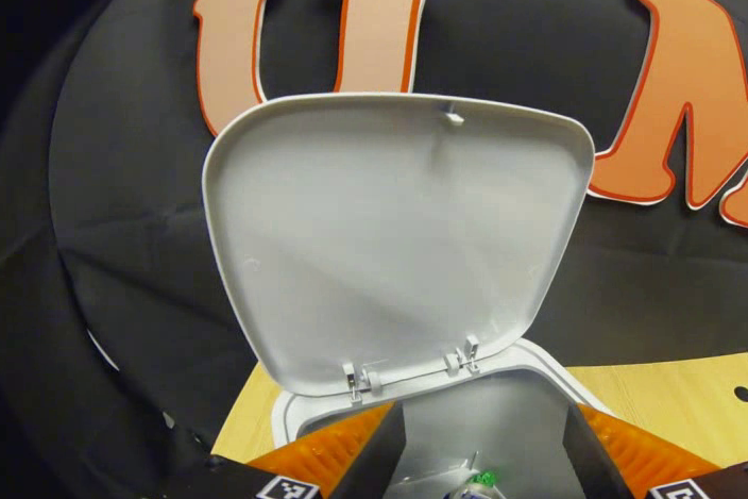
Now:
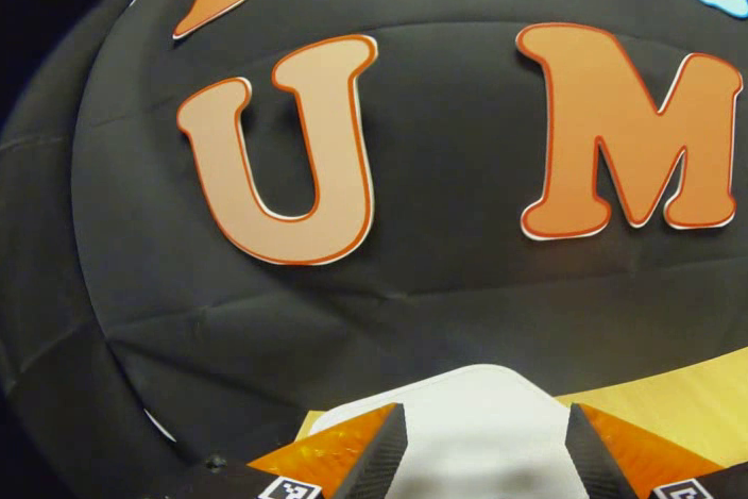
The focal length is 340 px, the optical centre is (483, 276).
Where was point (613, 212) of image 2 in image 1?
[676, 186]
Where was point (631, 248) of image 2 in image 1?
[675, 230]
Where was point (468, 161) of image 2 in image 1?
[539, 85]
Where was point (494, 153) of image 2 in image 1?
[572, 85]
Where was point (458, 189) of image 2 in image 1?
hidden
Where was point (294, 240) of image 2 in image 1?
hidden
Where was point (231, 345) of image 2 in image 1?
[193, 262]
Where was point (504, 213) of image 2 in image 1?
hidden
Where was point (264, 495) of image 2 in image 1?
on the gripper
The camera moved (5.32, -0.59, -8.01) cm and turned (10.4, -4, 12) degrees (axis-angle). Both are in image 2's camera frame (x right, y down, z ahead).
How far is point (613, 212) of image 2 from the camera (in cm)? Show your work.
In image 1: (676, 186)
Lens distortion: too large to triangulate
Depth by eye: about 43.9 cm
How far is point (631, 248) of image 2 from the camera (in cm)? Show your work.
In image 1: (675, 230)
Lens distortion: too large to triangulate
Depth by eye: about 47.7 cm
